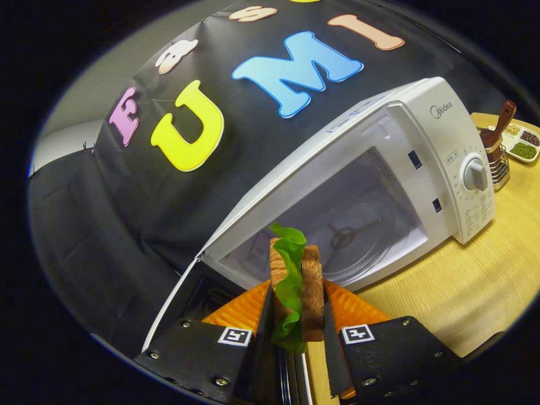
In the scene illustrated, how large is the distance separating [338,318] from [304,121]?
49.5 cm

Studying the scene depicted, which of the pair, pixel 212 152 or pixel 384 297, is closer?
pixel 384 297

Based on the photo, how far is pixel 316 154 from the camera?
12.5 cm

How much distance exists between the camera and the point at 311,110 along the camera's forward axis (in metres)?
0.427

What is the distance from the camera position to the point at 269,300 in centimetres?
10.6

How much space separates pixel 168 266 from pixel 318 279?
83.6cm

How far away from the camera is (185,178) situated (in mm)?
592

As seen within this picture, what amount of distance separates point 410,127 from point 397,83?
471 millimetres

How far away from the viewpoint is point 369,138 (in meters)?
0.116

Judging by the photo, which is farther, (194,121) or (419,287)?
(194,121)

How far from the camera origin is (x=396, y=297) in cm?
16.0

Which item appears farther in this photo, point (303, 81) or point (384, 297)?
point (303, 81)

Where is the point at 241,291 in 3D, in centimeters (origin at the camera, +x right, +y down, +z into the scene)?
(-4.0, 12.6, 20.2)

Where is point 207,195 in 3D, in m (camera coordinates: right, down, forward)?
(-0.215, -0.028, 0.596)

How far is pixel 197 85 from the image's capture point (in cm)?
46.1

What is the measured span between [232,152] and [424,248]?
53.5 centimetres

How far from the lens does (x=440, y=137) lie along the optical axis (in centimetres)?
9.1
